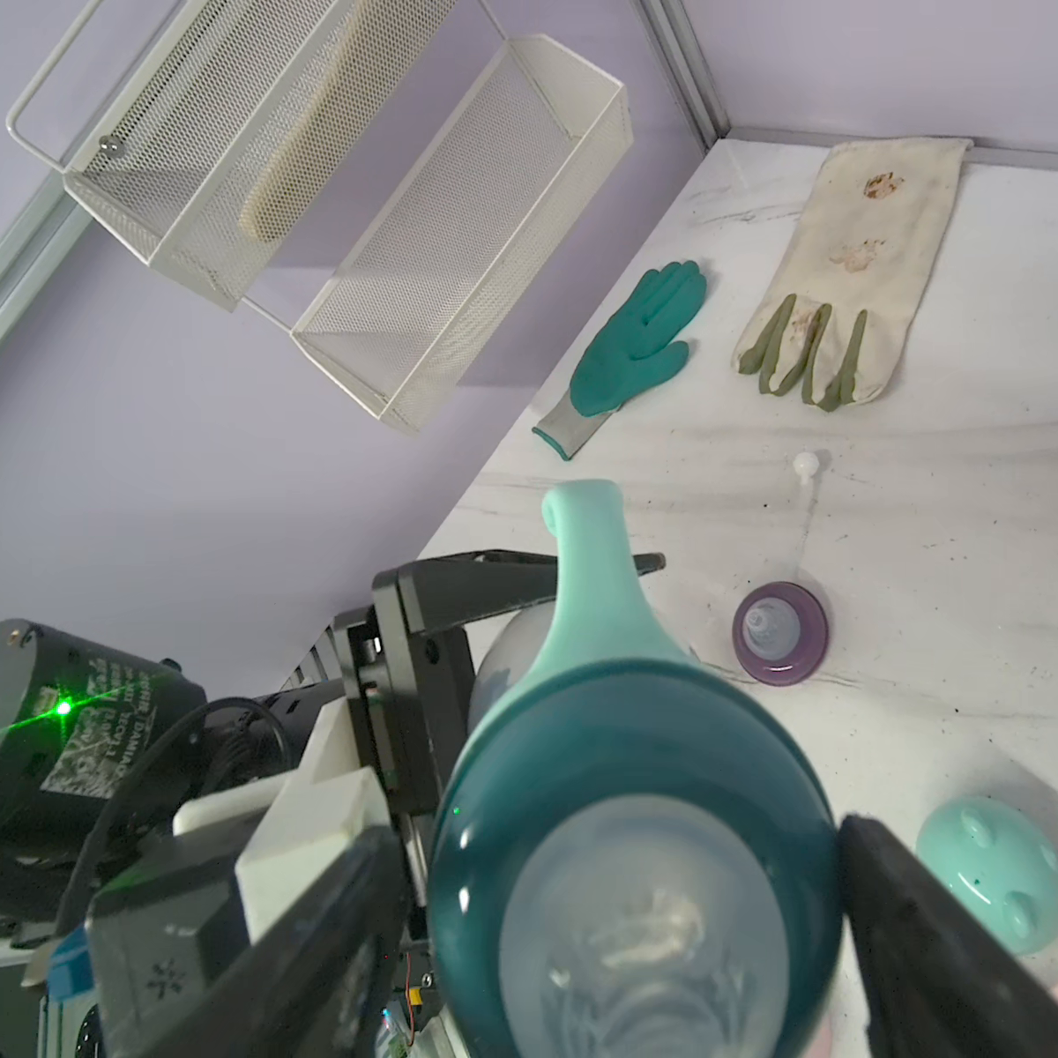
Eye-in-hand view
depth to the stained cream glove (metres) ... 0.499
est. length of the stained cream glove (metres) ... 0.247
